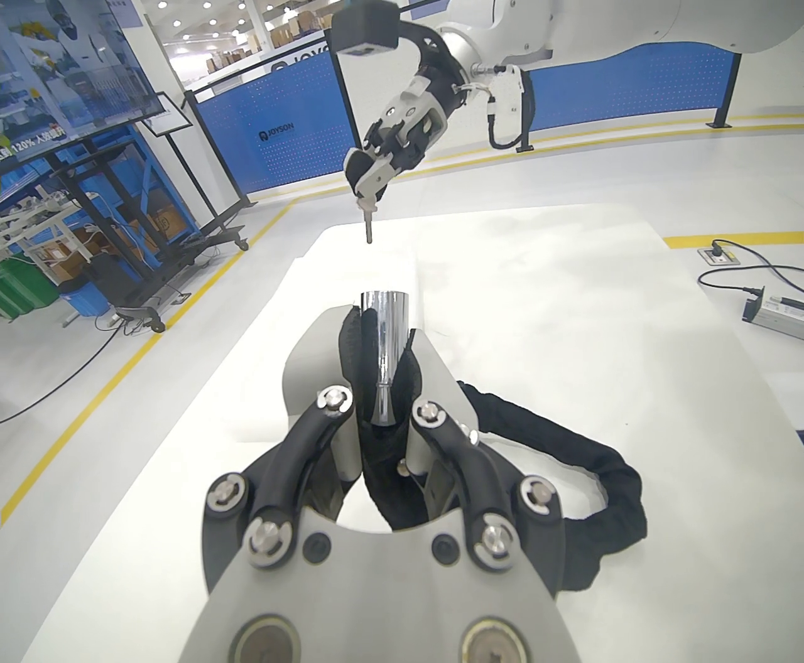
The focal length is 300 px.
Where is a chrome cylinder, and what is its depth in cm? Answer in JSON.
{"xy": [384, 309], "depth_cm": 11.8}
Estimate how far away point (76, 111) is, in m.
1.490
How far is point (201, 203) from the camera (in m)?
2.875
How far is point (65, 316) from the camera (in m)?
2.527
